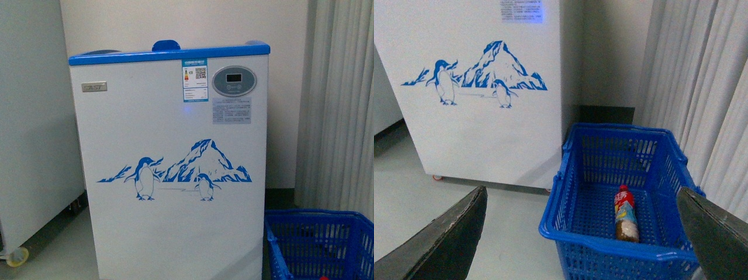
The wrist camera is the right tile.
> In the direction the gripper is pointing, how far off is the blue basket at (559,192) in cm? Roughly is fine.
About 32 centimeters.
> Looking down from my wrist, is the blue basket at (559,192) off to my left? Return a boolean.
True
